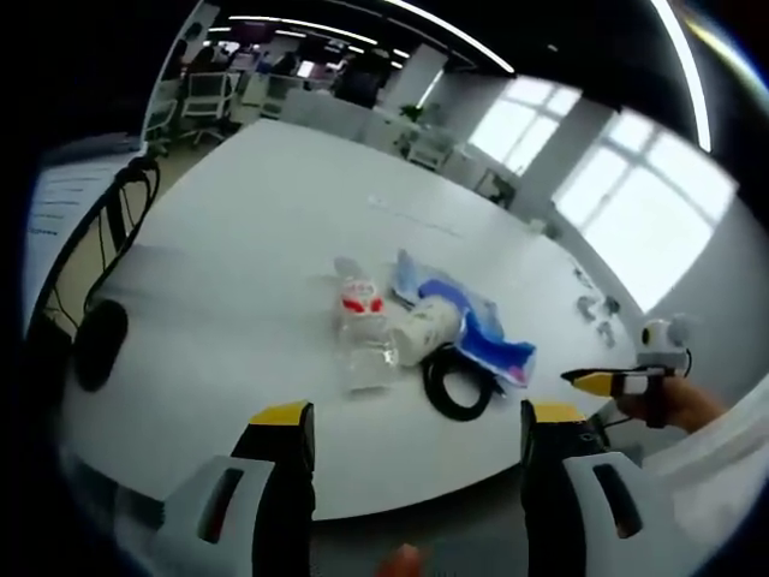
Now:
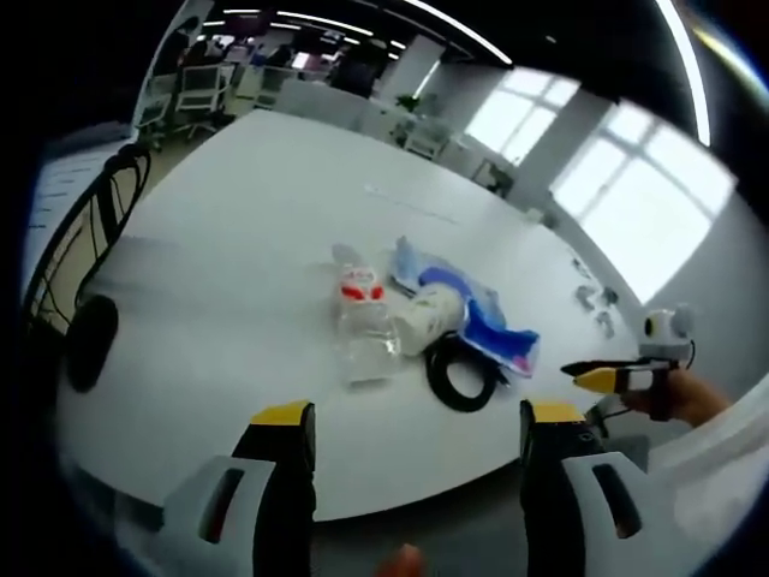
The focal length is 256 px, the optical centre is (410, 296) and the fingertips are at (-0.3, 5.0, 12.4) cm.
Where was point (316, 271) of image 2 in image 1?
[318, 282]
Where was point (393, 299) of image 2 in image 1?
[392, 312]
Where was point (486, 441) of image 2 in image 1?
[482, 449]
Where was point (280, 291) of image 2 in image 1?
[284, 301]
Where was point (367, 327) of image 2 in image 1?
[367, 338]
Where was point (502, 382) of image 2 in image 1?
[499, 392]
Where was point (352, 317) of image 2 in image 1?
[353, 329]
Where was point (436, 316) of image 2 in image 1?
[433, 329]
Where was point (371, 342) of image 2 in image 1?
[371, 352]
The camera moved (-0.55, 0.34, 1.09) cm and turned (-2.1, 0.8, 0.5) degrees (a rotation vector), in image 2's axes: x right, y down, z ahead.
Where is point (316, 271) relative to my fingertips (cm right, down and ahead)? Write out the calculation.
In image 1: (318, 282)
Lens distortion: small
Without the rotation = (318, 282) rotated by (2.1, -0.8, -0.5) degrees = (314, 273)
Disparity in x = 314 − 316 = -2 px, too small to triangulate
Estimated depth ≈ 32.0 cm
Right of the camera ≈ -12.5 cm
Down from the camera ≈ -3.4 cm
Offset = (right, down, depth) − fingertips = (-12.5, -3.4, 32.0) − (-0.3, 5.0, 12.4) = (-12.2, -8.4, 19.6) cm
Between the fingers? no
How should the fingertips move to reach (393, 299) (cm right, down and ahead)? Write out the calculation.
In image 1: (392, 312)
Lens distortion: small
Without the rotation = (392, 312) rotated by (2.1, -0.8, -0.5) degrees = (389, 303)
Disparity in x = 389 − 393 = -4 px, too small to triangulate
Estimated depth ≈ 35.7 cm
Right of the camera = (x − centre x) × depth / focal length = (393 − 410) × 35.7 / 256 = -2.4 cm
Down from the camera = (y − centre y) × depth / focal length = (299 − 296) × 35.7 / 256 = 0.4 cm
Offset = (right, down, depth) − fingertips = (-2.4, 0.4, 35.7) − (-0.3, 5.0, 12.4) = (-2.1, -4.6, 23.3) cm
Between the fingers? no
